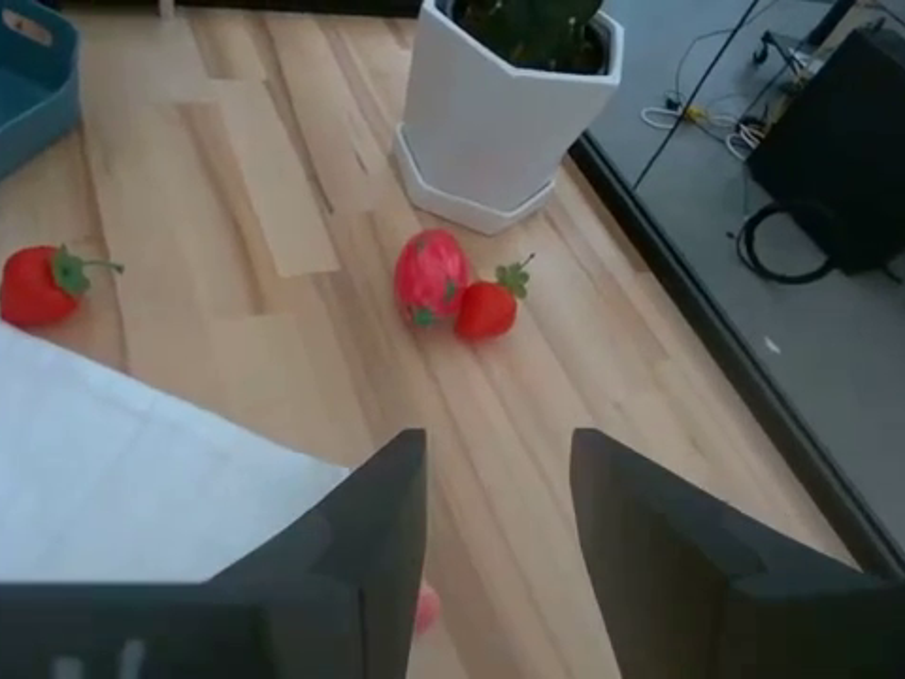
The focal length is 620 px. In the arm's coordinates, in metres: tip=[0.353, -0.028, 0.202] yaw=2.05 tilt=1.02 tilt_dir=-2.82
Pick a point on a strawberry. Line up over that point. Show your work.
Strawberry: pixel (489, 298)
Going straight down, the gripper lands at: (359, 662)
Offset right in the picture ≈ 0.060 m
Offset up in the picture ≈ 0.205 m
Picture right, in the arm's axes = (cos(yaw), sin(yaw)) = (cos(2.05), sin(2.05)) = (-0.461, 0.887)
Picture up, in the arm's axes = (-sin(yaw), cos(yaw)) = (-0.887, -0.461)
Move = offset right × picture right + offset up × picture up = 0.060 × (-0.461, 0.887) + 0.205 × (-0.887, -0.461) = (-0.209, -0.041) m
Goal = tip + move = (0.353, -0.028) + (-0.209, -0.041) = (0.144, -0.069) m
Length of the move = √((-0.209)² + (-0.041)²) = 0.213 m
Lined up already (within 0.02 m)? 0.213 ≥ 0.02, so no
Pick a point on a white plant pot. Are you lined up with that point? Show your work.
White plant pot: pixel (498, 115)
Going straight down, the gripper lands at: (359, 662)
Offset right in the picture ≈ 0.048 m
Offset up in the picture ≈ 0.290 m
Picture right, in the arm's axes = (cos(yaw), sin(yaw)) = (cos(2.05), sin(2.05)) = (-0.461, 0.887)
Picture up, in the arm's axes = (-sin(yaw), cos(yaw)) = (-0.887, -0.461)
Move = offset right × picture right + offset up × picture up = 0.048 × (-0.461, 0.887) + 0.290 × (-0.887, -0.461) = (-0.279, -0.091) m
Goal = tip + move = (0.353, -0.028) + (-0.279, -0.091) = (0.074, -0.119) m
Length of the move = √((-0.279)² + (-0.091)²) = 0.293 m
Lined up (within 0.02 m)? 0.293 ≥ 0.02, so no
